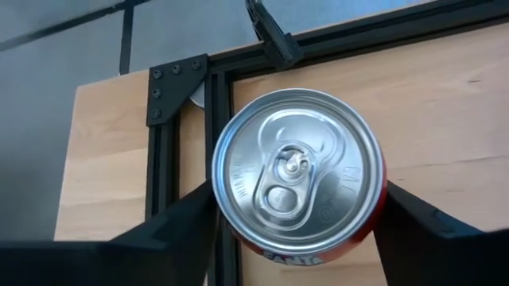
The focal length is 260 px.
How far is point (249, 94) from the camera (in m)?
0.232
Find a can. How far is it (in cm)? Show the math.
Pixel: (299, 173)
Edges: (254, 101), (345, 252)
Size in pixels = √((345 − 254)² + (252 − 101)²) = 176 px
True size ≈ 5.8 cm
Depth = focal length × true size / size in pixels = 260 × 5.8 / 176 = 8.6 cm
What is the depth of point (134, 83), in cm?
27.6
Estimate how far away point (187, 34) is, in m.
1.075
